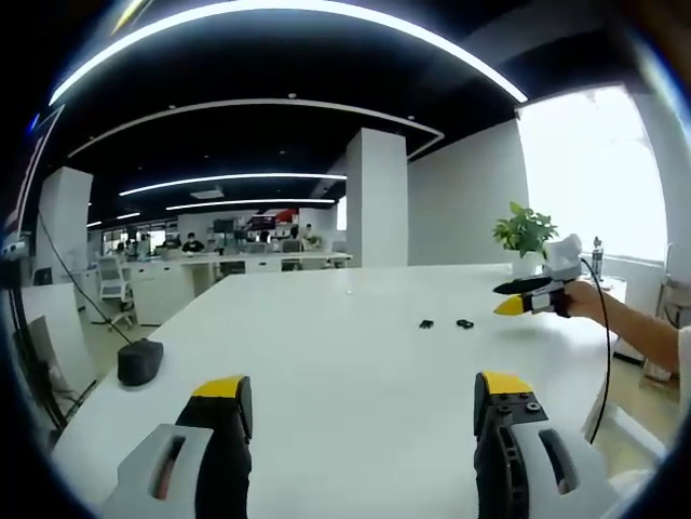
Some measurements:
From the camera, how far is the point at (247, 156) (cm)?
approx. 365.7 centimeters
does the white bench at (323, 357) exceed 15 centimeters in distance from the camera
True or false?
true
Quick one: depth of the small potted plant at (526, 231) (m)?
approx. 0.843 meters
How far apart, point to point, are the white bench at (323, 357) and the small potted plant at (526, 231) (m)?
approx. 1.057 meters
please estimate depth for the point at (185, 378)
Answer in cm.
approx. 18.7 centimeters
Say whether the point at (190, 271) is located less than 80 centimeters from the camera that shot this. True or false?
false
